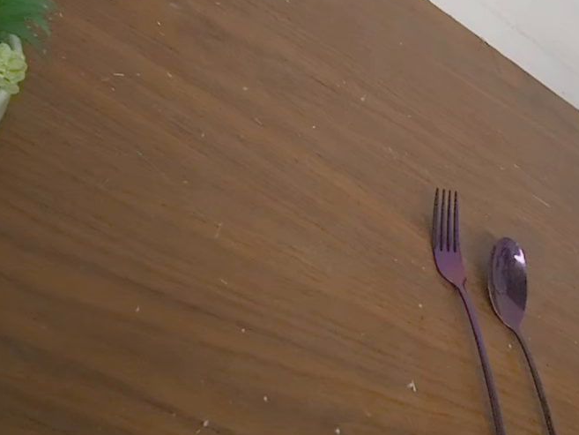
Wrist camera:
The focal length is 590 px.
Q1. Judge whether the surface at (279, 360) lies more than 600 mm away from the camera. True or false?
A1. false

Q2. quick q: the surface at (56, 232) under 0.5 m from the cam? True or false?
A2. true

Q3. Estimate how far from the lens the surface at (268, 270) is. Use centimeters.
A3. Measured from the camera, the surface at (268, 270) is 34.7 cm away.

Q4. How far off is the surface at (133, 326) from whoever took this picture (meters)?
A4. In this image, the depth of the surface at (133, 326) is roughly 0.296 m.

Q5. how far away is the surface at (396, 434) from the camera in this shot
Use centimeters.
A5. The surface at (396, 434) sits 33.5 cm from the camera.

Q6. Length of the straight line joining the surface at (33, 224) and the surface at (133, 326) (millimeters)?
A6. Measured point to point, the surface at (33, 224) and the surface at (133, 326) are 64 mm apart.

